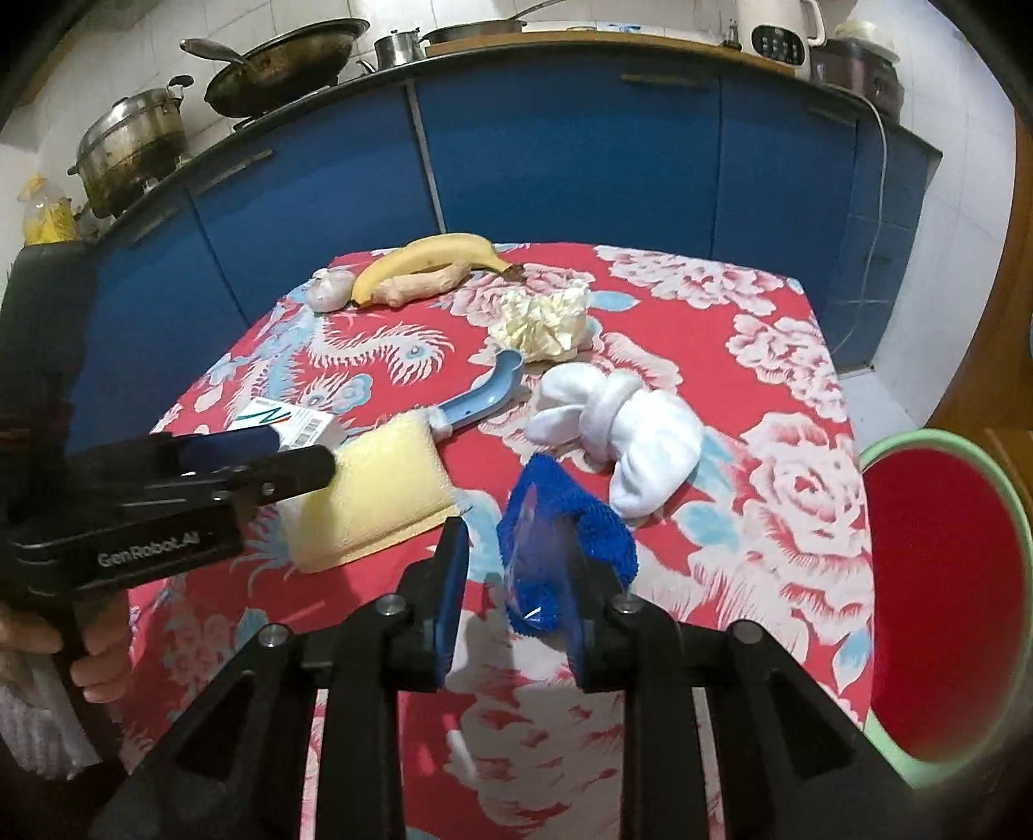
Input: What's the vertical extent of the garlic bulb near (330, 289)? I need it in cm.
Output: approx. 3.5 cm
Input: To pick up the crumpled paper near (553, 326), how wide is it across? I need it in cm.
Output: approx. 3.9 cm
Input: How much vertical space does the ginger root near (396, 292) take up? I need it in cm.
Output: approx. 2.2 cm
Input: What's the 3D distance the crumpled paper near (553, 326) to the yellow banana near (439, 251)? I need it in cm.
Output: approx. 20.1 cm
